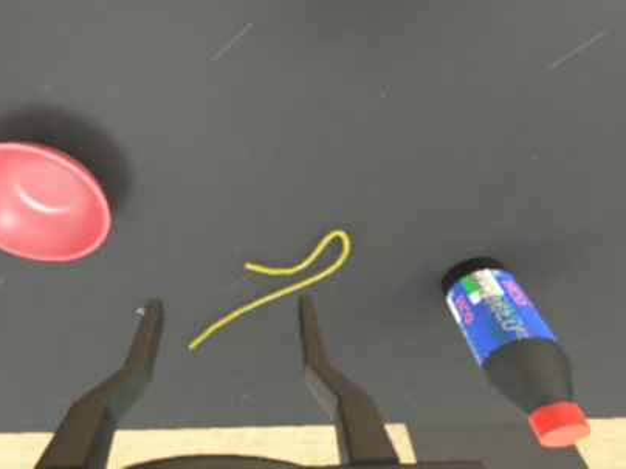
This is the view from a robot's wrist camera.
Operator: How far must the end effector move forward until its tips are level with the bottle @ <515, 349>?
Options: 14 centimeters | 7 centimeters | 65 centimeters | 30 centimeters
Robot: 7 centimeters
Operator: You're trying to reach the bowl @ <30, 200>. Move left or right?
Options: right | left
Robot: left
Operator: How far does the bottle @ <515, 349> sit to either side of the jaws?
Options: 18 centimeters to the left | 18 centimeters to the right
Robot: 18 centimeters to the right
